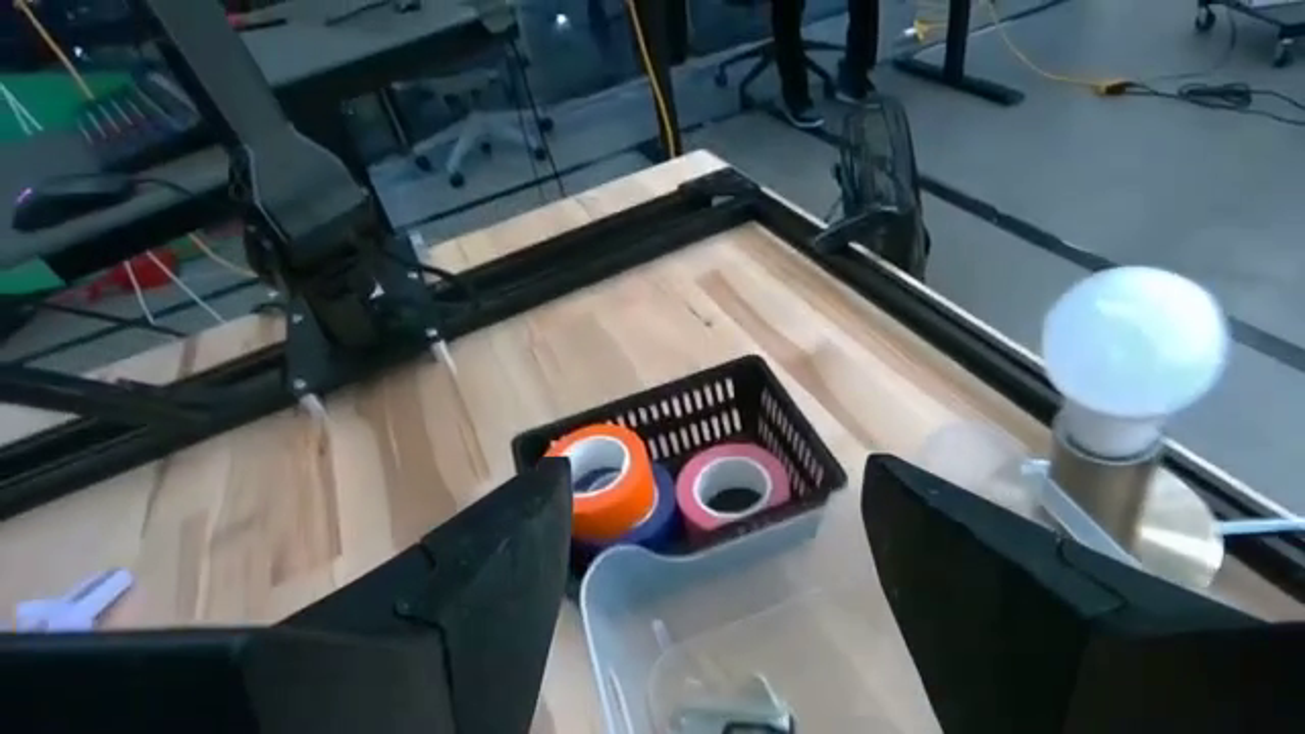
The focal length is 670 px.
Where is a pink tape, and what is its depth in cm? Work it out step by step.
Pixel: (731, 482)
Edges: (678, 501), (779, 463)
Size in the image = √((779 - 678)² + (501 - 463)²) = 108 px
True size ≈ 6.0 cm
Depth = focal length · true size / size in the image = 670 · 6.0 / 108 = 37.2 cm
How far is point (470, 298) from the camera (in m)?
0.583
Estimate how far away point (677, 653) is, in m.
0.323
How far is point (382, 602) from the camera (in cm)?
6.1
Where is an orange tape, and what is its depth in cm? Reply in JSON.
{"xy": [604, 449], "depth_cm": 37.4}
